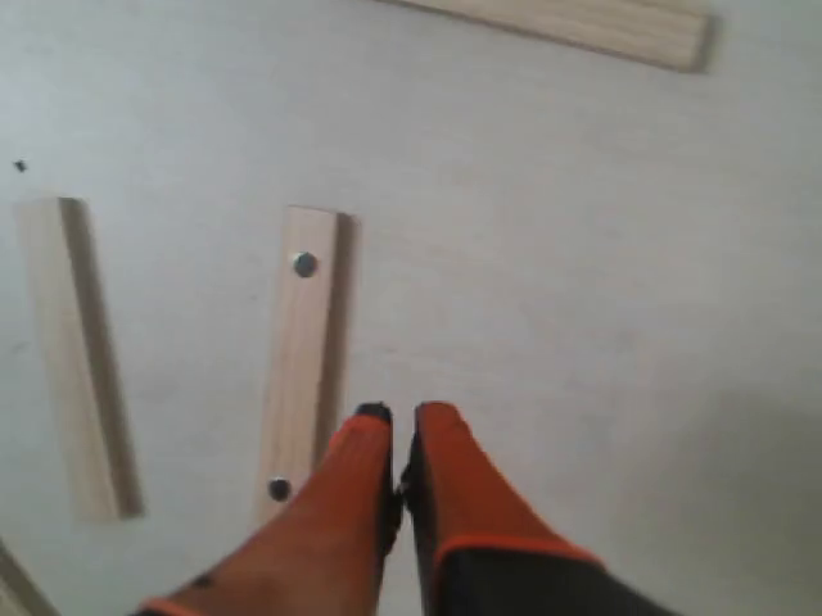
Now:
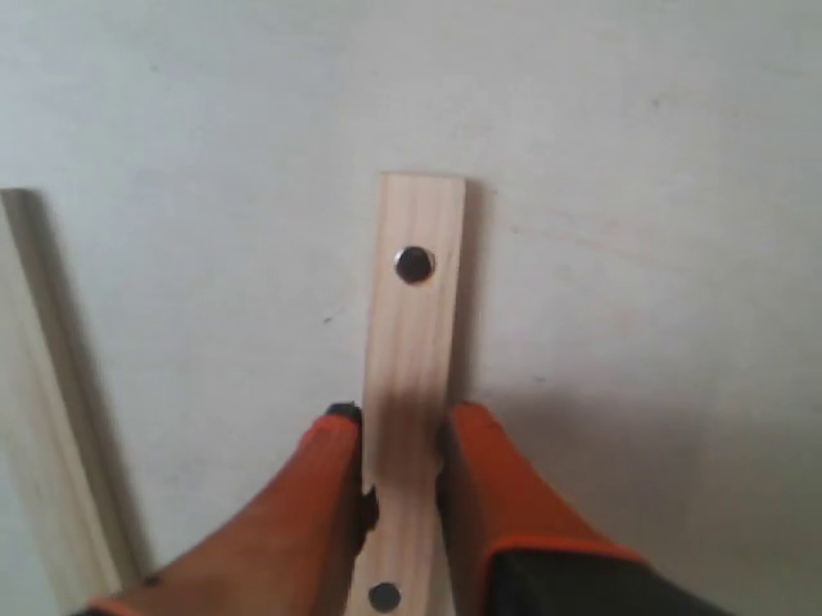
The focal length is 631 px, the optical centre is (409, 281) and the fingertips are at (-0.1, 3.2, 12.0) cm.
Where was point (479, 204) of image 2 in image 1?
[348, 228]
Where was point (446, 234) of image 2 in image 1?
[326, 247]
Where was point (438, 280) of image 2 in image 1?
[320, 276]
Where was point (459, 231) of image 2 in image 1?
[333, 247]
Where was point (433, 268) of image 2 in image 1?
[317, 268]
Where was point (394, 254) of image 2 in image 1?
[293, 258]
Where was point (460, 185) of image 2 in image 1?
[335, 216]
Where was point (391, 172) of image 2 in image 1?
[292, 205]
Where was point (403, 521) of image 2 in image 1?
[293, 434]
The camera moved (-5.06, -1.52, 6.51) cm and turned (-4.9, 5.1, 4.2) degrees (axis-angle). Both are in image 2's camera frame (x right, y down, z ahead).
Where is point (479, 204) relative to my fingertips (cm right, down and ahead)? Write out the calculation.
In image 1: (348, 228)
Lens distortion: small
With the camera's turn undone = (348, 228) rotated by (4.9, -5.1, -4.2) degrees = (284, 179)
Shift in x = 284 − 479 = -195 px
Pixels from centre = 284 − 409 = -125 px
Depth = (focal length × move right − pixels from centre × move ahead) ÷ shift = (631 × (-5.06) − (-125) × 6.51) ÷ (-195) = (-3192.86 − (-813.75)) ÷ (-195) = -2379.11 ÷ (-195) = 12.2 cm
Right of the camera = (x − centre x) × depth ÷ focal length = (479 − 409) × 12.2 ÷ 631 = 1.4 cm
Down from the camera = (y − centre y) × depth ÷ focal length = (204 − 281) × 12.2 ÷ 631 = -1.5 cm
From the fingertips = (right, down, depth) − fingertips = (1.4, -1.5, 12.2) − (-0.1, 3.2, 12.0) = (1.5, -4.7, 0.2) cm
Between the fingers? no
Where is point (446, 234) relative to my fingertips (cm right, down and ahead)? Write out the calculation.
In image 1: (326, 247)
Lens distortion: small
With the camera's turn undone = (326, 247) rotated by (4.9, -5.1, -4.2) degrees = (263, 200)
Shift in x = 263 − 446 = -183 px
Pixels from centre = 263 − 409 = -146 px
Depth = (focal length × move right − pixels from centre × move ahead) ÷ shift = (631 × (-5.06) − (-146) × 6.51) ÷ (-183) = (-3192.86 − (-950.46)) ÷ (-183) = -2242.4 ÷ (-183) = 12.3 cm
Right of the camera = (x − centre x) × depth ÷ focal length = (446 − 409) × 12.3 ÷ 631 = 0.7 cm
Down from the camera = (y − centre y) × depth ÷ focal length = (234 − 281) × 12.3 ÷ 631 = -0.9 cm
From the fingertips = (right, down, depth) − fingertips = (0.7, -0.9, 12.3) − (-0.1, 3.2, 12.0) = (0.8, -4.1, 0.3) cm
Between the fingers? no
